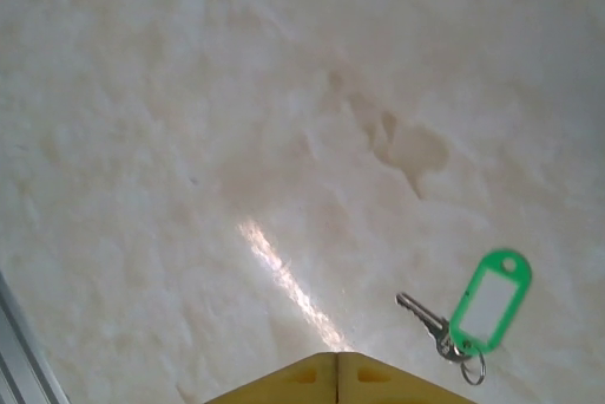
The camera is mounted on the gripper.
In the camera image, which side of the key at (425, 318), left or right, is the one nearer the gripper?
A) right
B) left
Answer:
B
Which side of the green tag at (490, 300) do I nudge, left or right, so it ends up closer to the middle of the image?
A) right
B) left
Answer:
A
